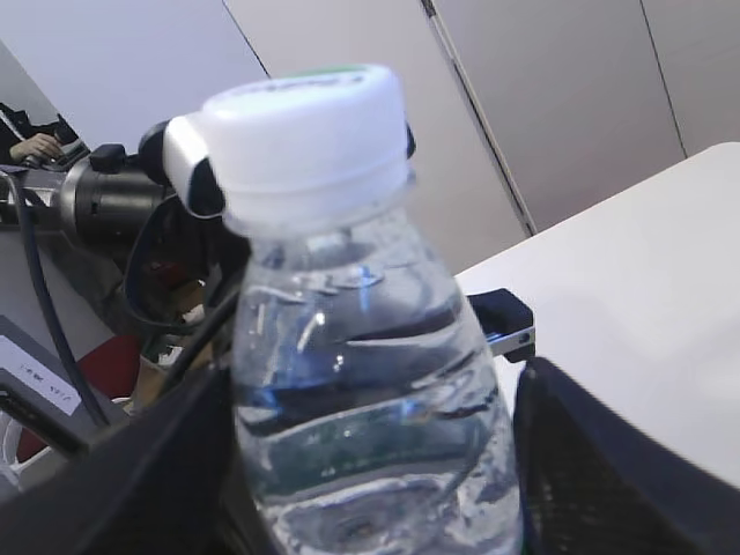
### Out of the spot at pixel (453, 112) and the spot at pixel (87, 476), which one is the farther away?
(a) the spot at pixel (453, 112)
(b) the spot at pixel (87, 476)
a

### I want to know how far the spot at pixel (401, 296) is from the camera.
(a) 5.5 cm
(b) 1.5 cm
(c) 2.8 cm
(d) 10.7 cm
d

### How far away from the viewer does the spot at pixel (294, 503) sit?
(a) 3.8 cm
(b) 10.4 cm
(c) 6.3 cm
b

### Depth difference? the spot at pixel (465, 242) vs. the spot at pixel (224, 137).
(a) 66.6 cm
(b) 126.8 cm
b

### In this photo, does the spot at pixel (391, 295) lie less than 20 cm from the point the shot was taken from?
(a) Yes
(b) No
a

